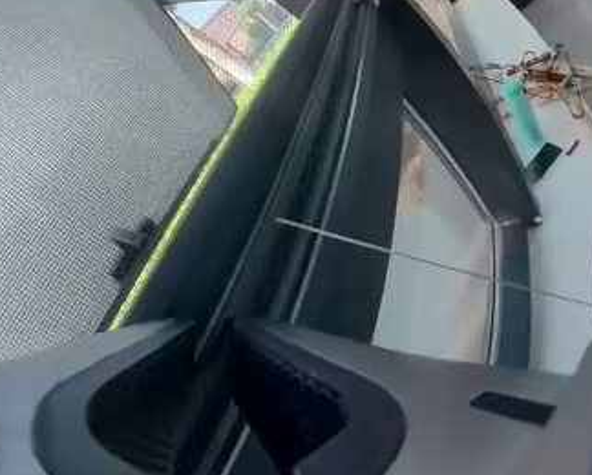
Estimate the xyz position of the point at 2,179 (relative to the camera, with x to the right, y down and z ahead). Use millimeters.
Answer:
(-378, -60, 225)

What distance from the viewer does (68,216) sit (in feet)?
1.021

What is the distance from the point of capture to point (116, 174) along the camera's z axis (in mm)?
370

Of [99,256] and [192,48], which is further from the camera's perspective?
[192,48]

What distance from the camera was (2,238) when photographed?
0.769 feet

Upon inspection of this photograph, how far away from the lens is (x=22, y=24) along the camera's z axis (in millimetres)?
195

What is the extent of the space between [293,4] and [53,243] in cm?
53.3

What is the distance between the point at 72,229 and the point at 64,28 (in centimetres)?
33.7

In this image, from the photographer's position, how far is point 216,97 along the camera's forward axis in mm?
532

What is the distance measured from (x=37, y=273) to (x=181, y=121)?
375 millimetres

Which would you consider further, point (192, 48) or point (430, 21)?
point (192, 48)

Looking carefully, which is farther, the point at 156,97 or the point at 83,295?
the point at 156,97

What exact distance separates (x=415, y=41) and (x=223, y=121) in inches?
16.38

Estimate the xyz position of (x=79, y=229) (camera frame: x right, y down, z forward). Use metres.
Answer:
(-0.315, -0.001, 0.327)

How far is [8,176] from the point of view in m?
0.231

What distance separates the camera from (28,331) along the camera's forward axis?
0.886 feet

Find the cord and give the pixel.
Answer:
[444, 269]

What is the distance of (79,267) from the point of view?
33.1 centimetres
